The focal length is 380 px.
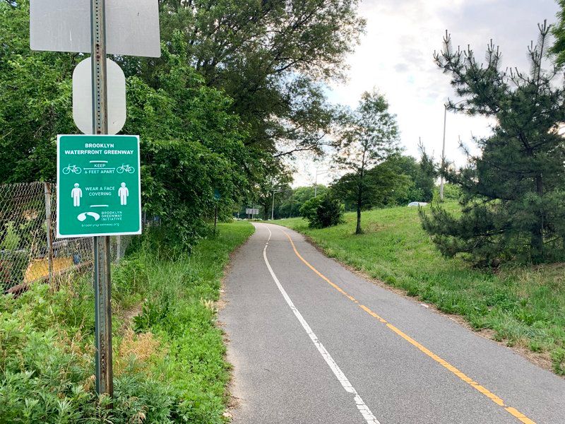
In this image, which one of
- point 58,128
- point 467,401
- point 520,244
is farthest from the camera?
point 520,244

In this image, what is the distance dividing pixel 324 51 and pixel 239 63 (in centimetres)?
481

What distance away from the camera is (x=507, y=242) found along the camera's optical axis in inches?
458

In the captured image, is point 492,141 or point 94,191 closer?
point 94,191

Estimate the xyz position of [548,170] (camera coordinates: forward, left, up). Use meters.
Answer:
(10.85, -7.60, 1.18)

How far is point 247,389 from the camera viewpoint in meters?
4.59

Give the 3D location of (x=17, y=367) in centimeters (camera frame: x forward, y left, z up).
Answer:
(297, 207, -122)

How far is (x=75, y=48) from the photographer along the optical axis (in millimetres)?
2883

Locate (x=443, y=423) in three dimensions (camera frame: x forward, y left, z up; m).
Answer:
(3.90, -1.66, -2.18)

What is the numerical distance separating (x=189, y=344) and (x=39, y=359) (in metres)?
2.50

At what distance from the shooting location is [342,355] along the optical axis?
5.74m

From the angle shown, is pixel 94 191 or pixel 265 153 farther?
pixel 265 153

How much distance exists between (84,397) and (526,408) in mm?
4546

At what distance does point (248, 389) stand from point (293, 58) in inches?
710

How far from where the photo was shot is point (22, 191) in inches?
259

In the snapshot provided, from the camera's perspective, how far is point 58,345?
3.73 m

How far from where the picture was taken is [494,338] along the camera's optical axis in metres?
6.98

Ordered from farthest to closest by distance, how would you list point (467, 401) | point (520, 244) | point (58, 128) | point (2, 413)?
point (520, 244) > point (58, 128) > point (467, 401) > point (2, 413)

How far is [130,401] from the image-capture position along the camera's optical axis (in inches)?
118

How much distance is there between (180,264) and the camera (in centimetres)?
1058

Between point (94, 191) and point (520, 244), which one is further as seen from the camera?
point (520, 244)

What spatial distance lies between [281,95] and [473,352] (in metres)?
17.4

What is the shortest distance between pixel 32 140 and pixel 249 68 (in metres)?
10.4
